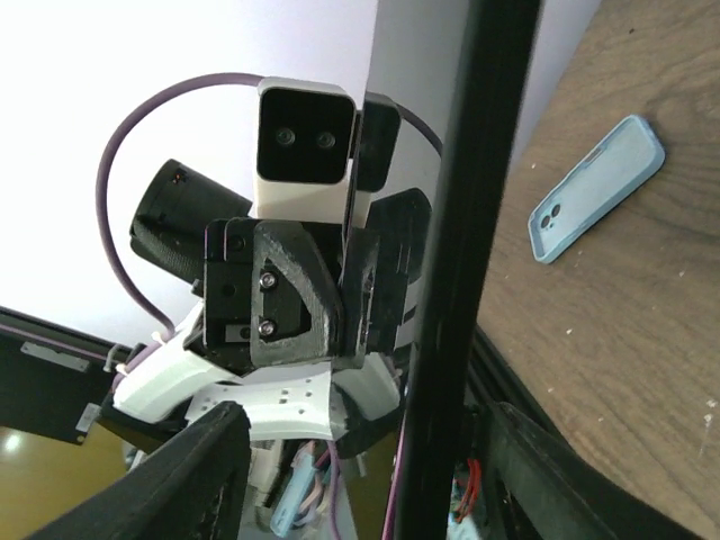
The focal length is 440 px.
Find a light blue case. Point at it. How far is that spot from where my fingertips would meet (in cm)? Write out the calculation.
Where the fingertips would meet: at (365, 428), depth ~ 9.5 cm
Light blue case: at (628, 156), depth ~ 39.2 cm
Ahead = object depth - fingertip depth = 39.2 - 9.5 = 29.7 cm
Right of the fingertips ~ 24.2 cm
Down from the fingertips ~ -13.6 cm
Total distance = sqrt(ahead**2 + right**2 + down**2) = sqrt(29.7**2 + 24.2**2 + (-13.6)**2) = 40.7 cm
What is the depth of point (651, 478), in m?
0.273
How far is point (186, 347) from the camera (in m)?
0.363
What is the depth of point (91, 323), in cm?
71.7
